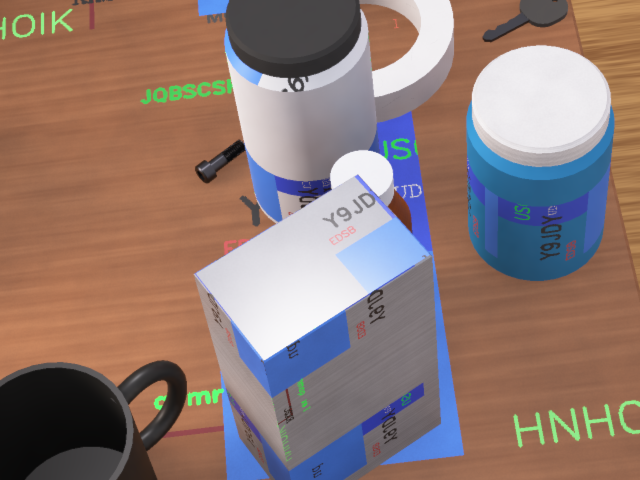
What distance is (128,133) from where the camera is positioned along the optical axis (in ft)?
3.139

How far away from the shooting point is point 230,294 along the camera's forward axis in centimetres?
69.7

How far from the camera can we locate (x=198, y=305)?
88.5 cm

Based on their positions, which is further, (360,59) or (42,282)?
(42,282)

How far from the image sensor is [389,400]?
77.5 cm

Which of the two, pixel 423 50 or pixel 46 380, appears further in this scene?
pixel 423 50

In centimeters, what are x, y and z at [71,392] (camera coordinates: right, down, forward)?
(-12.2, 7.5, 78.8)

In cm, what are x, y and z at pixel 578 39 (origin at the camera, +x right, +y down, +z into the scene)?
(15.6, -12.1, 96.8)

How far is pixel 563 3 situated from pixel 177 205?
267mm

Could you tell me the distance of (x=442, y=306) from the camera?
871 millimetres

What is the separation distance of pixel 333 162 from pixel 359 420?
0.488 feet

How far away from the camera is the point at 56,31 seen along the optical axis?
100.7cm

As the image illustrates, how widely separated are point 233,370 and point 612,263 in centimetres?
24.3

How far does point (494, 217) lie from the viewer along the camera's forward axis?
83.4 cm

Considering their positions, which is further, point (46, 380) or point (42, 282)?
point (42, 282)

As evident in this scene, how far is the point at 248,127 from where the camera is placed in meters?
0.841

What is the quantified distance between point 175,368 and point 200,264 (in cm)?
12.1
